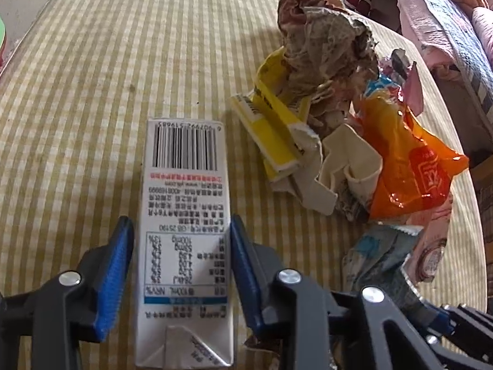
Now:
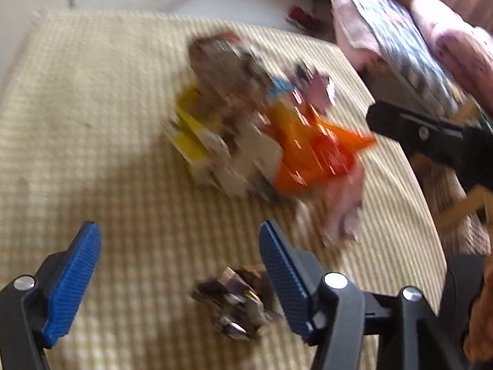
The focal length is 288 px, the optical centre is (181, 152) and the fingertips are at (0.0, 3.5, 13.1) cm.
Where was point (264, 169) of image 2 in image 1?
[355, 182]
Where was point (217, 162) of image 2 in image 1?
[303, 164]
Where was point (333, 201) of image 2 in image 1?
[419, 232]
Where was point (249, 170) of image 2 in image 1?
[334, 179]
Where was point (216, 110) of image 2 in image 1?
[308, 93]
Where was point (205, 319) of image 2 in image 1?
[255, 366]
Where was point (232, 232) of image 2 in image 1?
[304, 257]
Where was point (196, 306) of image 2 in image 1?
[249, 352]
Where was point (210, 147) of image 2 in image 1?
[301, 144]
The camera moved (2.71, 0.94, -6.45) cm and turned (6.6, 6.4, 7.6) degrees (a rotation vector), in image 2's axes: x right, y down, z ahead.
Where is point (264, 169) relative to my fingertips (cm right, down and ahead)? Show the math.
Same point in image 1: (355, 182)
Lens distortion: too large to triangulate
Estimated depth: about 23.1 cm
Right of the camera: about 6.9 cm
Down from the camera: about 1.4 cm
Offset = (right, down, depth) - fingertips = (6.9, 1.4, 23.1) - (0.0, 3.5, 13.1) = (6.9, -2.1, 10.0) cm
Between the fingers? no
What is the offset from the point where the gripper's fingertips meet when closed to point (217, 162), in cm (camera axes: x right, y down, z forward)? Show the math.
Same point in image 1: (303, 164)
Lens distortion: too large to triangulate
Estimated depth: about 22.6 cm
Right of the camera = (x - centre x) * depth / focal length = (217 - 181) * 22.6 / 288 = 2.8 cm
Down from the camera = (y - centre y) * depth / focal length = (162 - 152) * 22.6 / 288 = 0.8 cm
Offset = (right, down, depth) - fingertips = (2.8, 0.8, 22.6) - (0.0, 3.5, 13.1) = (2.8, -2.7, 9.5) cm
Between the fingers? no
